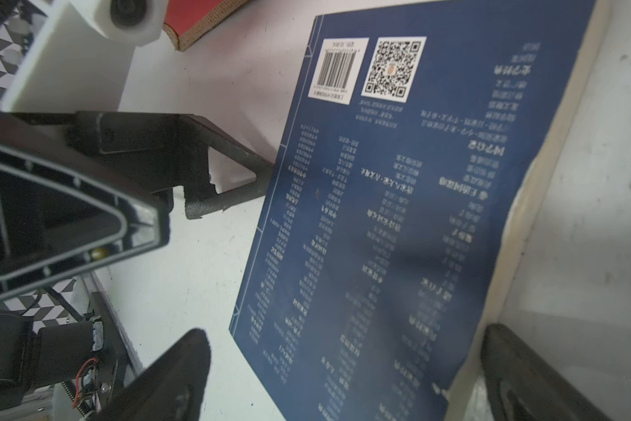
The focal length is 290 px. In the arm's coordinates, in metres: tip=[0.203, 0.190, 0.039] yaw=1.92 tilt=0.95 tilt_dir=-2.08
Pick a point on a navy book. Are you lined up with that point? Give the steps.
Navy book: at (439, 91)
Spot straight below the gripper: (367, 323)
Offset right in the image ≈ 0.034 m
Offset up in the image ≈ 0.079 m
Image right, in the arm's axes = (cos(yaw), sin(yaw)) = (cos(1.92), sin(1.92)) = (-0.342, 0.940)
Image up, in the arm's axes = (-sin(yaw), cos(yaw)) = (-0.940, -0.342)
Move = offset right * image right + offset up * image up = 0.034 * (-0.342, 0.940) + 0.079 * (-0.940, -0.342) = (-0.086, 0.005) m
Goal = tip + move = (0.203, 0.190) + (-0.086, 0.005) = (0.117, 0.195) m
Length of the move = sqrt((-0.086)^2 + 0.005^2) = 0.086 m
Lined up (within 0.02 m)? 0.086 >= 0.02, so no
